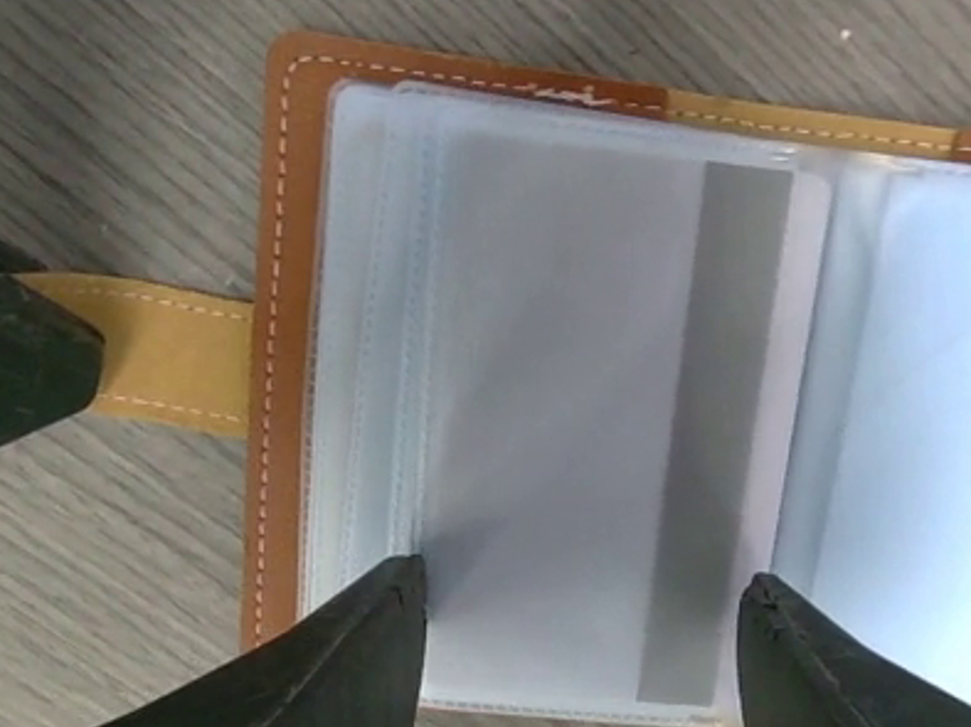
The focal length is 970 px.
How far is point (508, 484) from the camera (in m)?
0.151
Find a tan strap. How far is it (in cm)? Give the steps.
Pixel: (178, 346)
Opposite edges: (122, 415), (146, 281)
Size in the image = sqrt((146 - 122)^2 + (415 - 281)^2) = 136 px
Actual size ≈ 2.1 cm
Distance = focal length * actual size / size in the image = 970 * 2.1 / 136 = 15.0 cm
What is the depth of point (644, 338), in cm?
14.6
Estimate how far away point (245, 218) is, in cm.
14.5
